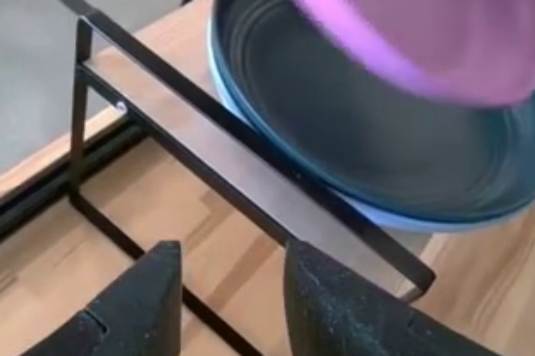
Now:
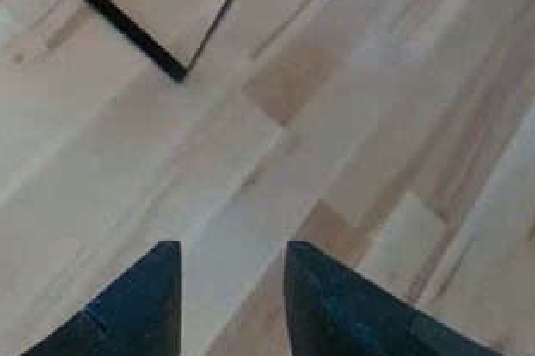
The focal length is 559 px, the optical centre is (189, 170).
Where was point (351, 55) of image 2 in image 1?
hidden
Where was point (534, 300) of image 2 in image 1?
out of view
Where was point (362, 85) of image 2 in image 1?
out of view
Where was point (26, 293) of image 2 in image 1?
out of view
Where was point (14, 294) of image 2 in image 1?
out of view
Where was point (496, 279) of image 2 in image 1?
out of view
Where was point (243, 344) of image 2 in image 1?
out of view
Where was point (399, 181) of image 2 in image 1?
out of view
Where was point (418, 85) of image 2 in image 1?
out of view
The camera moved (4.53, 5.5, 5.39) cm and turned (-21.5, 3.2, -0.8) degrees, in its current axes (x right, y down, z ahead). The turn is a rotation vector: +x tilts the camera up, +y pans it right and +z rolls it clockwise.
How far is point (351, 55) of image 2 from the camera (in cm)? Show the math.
In image 1: hidden, so can't triangulate
Depth ≈ 39.0 cm
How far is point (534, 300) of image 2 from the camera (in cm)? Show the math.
In image 1: out of view, so can't triangulate
Depth ≈ 37.3 cm
